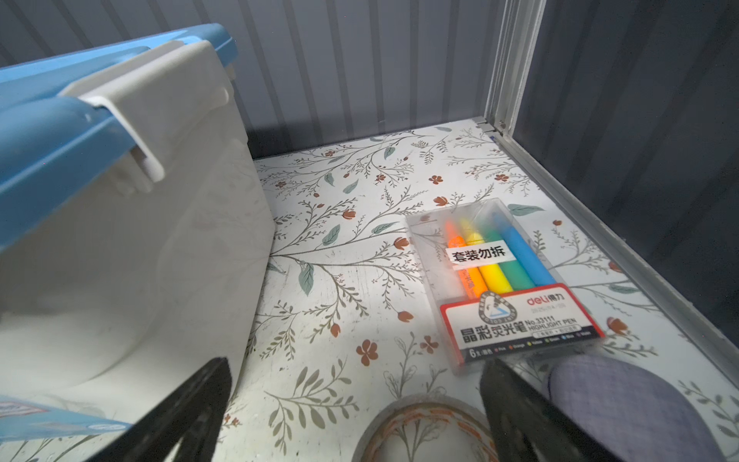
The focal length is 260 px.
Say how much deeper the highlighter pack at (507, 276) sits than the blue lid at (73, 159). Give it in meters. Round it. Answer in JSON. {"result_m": 0.12}
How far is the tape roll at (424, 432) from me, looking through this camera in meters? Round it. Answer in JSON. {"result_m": 0.16}
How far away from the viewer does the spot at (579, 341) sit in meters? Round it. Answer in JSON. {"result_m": 0.16}
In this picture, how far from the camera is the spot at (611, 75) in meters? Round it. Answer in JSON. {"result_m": 0.26}
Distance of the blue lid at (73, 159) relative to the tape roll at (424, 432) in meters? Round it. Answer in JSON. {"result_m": 0.20}
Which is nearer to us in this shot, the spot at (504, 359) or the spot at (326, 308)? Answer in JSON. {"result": "spot at (504, 359)"}
